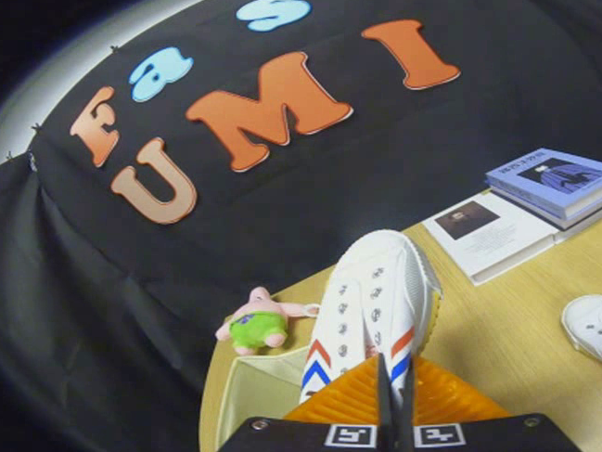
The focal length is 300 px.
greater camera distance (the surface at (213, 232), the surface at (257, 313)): the surface at (213, 232)
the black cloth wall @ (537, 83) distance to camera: 61 centimeters
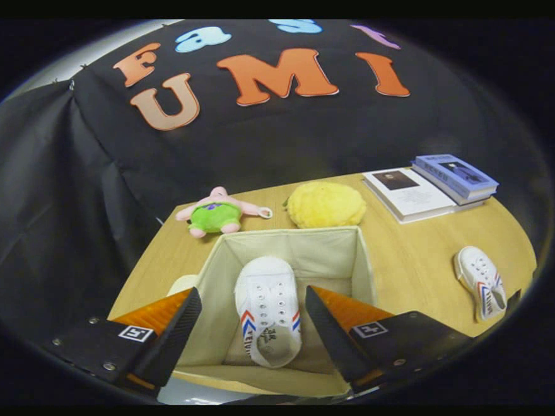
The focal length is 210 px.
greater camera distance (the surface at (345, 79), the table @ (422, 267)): the surface at (345, 79)
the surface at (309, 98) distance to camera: 64 centimeters
